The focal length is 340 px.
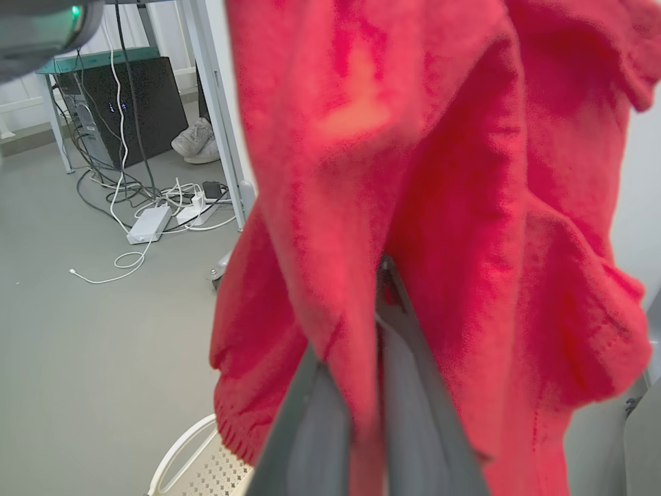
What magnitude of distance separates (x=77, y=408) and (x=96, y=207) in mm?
997

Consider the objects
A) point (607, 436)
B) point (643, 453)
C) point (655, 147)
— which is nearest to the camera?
point (643, 453)

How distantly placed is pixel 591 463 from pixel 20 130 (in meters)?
3.103

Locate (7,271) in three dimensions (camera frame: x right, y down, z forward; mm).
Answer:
(-1008, 72, 1122)

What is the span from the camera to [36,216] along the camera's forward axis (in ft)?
4.698

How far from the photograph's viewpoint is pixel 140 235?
1.176 m

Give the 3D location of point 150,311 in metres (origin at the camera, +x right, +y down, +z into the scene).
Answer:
(-0.450, 0.160, 0.895)

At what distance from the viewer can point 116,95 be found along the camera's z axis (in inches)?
62.96

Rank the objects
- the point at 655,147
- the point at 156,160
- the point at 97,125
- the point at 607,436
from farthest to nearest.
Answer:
the point at 156,160, the point at 97,125, the point at 607,436, the point at 655,147

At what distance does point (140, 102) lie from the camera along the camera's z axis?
1799 millimetres

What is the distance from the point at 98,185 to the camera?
163.6 cm

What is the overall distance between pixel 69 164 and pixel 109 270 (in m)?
1.137

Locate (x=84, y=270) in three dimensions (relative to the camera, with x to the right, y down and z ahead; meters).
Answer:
(-0.736, 0.067, 1.078)

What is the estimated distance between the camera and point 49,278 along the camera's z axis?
1.063m

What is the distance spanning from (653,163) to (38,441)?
3.728 feet

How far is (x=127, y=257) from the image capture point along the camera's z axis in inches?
43.73

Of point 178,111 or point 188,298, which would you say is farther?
point 178,111

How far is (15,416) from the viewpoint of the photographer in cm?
68.6

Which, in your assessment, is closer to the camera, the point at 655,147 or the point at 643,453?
the point at 643,453

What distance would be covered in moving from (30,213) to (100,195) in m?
0.259

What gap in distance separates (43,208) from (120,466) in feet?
4.426

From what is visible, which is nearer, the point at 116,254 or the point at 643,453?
the point at 643,453

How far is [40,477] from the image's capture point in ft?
1.909
